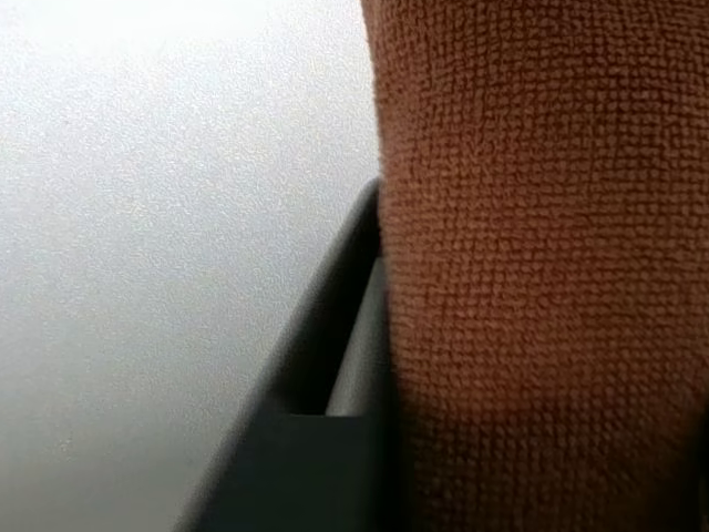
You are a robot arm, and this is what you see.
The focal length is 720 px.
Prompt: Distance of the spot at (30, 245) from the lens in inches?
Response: The spot at (30, 245) lies at roughly 5.7 inches from the camera.

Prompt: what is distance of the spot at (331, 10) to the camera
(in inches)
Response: From the viewpoint of this photo, the spot at (331, 10) is 5.6 inches away.

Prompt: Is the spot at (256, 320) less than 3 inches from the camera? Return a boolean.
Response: false

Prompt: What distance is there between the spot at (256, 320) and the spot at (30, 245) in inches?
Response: The actual distance between the spot at (256, 320) and the spot at (30, 245) is close to 1.7 inches.

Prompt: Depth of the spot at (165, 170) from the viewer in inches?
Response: The spot at (165, 170) is at a depth of 5.7 inches.

